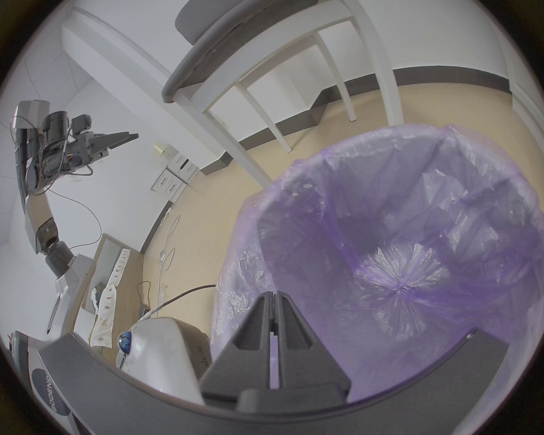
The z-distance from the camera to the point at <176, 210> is 166.5 centimeters.
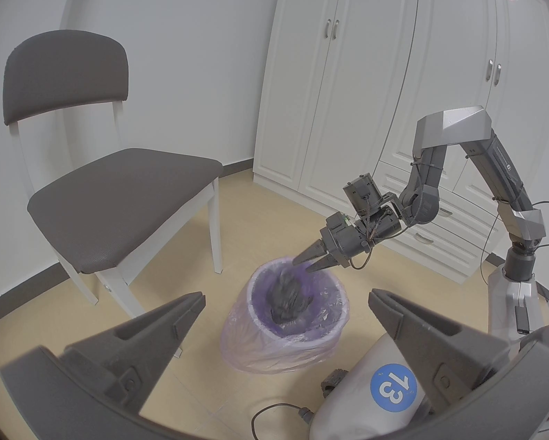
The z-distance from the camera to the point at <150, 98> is 66.9 centimeters.
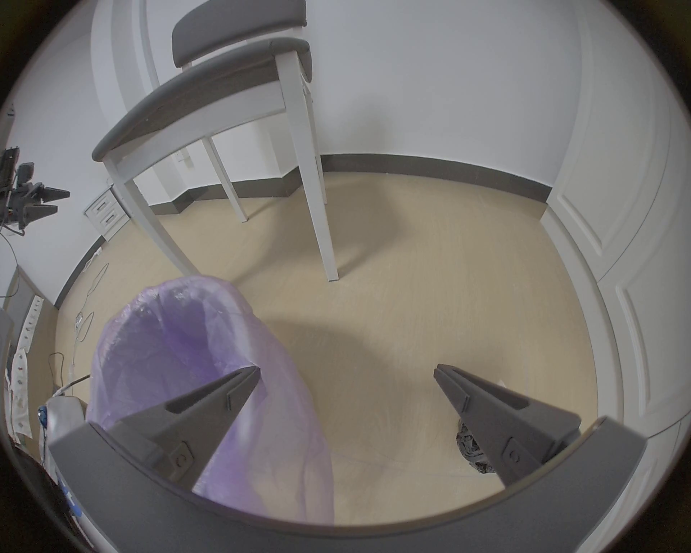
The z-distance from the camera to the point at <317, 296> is 41.7 centimeters.
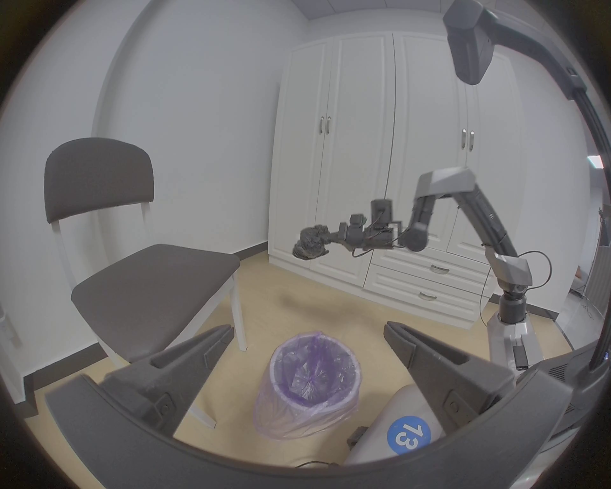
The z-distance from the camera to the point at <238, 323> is 54.6 centimeters.
